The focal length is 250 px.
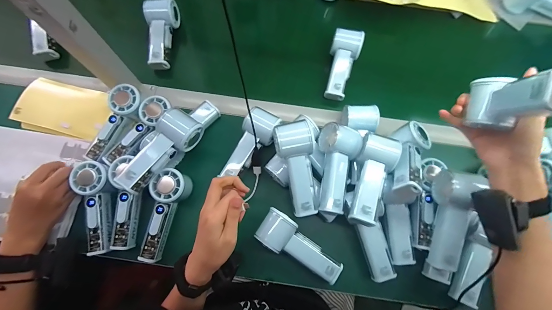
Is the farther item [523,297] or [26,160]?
[26,160]

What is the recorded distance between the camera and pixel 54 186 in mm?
408

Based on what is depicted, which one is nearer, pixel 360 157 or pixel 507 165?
pixel 507 165

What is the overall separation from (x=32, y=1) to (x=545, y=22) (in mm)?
1032

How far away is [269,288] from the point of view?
1.119 m

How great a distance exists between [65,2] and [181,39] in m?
0.292

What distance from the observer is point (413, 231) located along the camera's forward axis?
17.31 inches

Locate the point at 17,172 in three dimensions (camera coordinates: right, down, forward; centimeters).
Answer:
(-48.5, 3.3, 47.8)

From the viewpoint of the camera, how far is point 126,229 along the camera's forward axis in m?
0.428

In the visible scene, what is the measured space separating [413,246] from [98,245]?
52.7cm

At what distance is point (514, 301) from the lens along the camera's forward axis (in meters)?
0.319

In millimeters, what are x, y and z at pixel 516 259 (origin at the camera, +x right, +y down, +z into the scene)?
(303, 132, 321)

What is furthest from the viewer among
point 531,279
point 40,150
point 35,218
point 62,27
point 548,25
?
point 548,25

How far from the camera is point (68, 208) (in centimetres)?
44.8

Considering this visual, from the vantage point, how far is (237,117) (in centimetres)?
54.0

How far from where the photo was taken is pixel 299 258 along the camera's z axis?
421 mm

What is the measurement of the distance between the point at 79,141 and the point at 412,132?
0.628m

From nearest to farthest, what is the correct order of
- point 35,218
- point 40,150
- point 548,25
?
point 35,218, point 40,150, point 548,25

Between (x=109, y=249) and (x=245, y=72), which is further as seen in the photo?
(x=245, y=72)

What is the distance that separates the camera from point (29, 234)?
0.399m

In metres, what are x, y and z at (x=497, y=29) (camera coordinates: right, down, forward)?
(0.583, -0.332, 0.672)

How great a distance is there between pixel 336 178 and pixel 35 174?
0.495 m

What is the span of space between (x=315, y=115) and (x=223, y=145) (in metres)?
0.205
